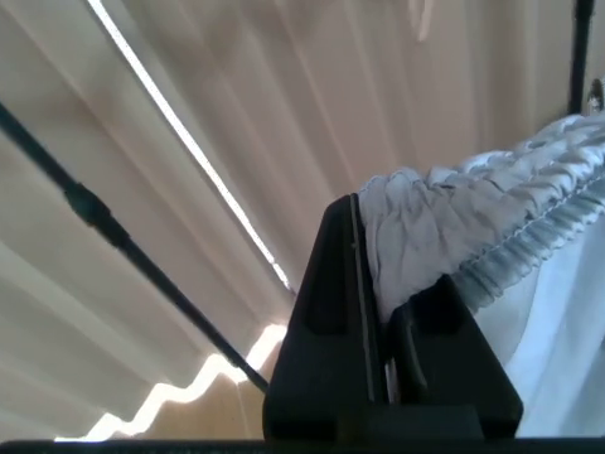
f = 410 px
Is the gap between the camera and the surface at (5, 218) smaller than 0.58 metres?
no

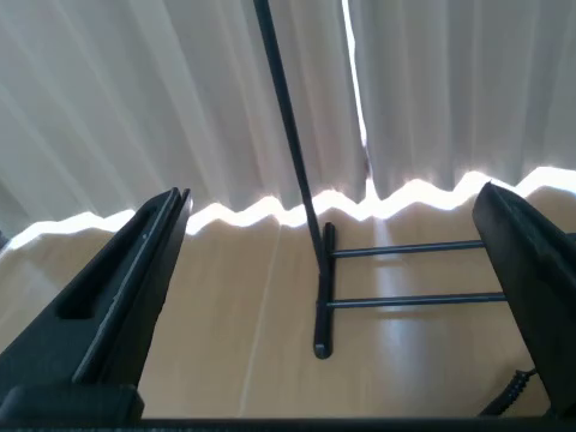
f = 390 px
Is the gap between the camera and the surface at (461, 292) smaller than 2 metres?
yes

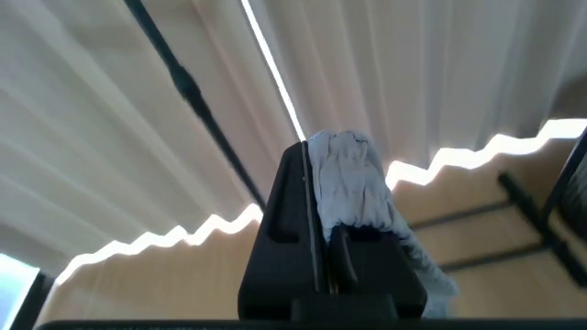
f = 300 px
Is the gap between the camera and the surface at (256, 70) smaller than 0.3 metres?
no

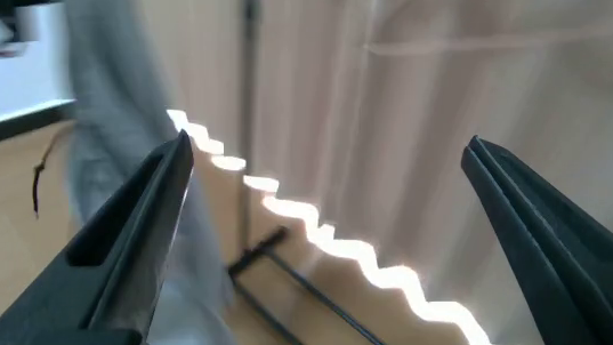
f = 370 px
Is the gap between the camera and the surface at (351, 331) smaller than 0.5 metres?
no

